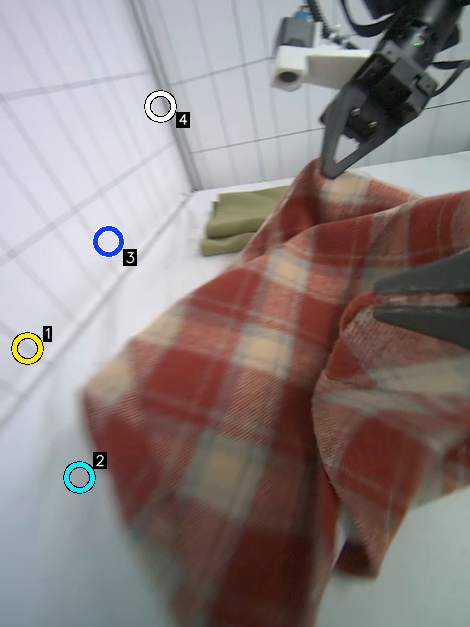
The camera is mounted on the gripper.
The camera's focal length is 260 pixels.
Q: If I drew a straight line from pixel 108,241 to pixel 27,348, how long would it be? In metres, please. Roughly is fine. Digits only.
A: 0.23
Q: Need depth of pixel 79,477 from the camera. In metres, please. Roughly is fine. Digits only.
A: 0.26
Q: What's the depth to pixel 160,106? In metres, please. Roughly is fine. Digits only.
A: 0.66
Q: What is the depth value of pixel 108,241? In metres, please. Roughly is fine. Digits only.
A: 0.51
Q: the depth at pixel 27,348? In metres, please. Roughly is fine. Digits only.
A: 0.38
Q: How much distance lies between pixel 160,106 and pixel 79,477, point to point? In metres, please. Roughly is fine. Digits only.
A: 0.79
